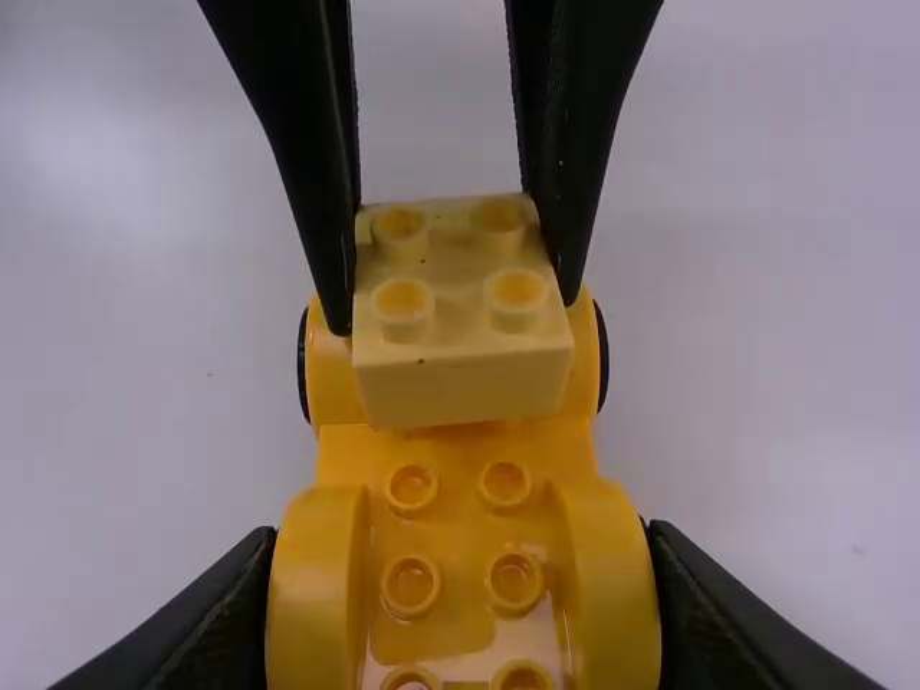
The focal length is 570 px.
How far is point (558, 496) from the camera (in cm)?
8.6
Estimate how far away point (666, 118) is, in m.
0.197
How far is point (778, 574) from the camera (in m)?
0.107
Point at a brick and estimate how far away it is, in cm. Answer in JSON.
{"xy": [463, 377], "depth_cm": 8.4}
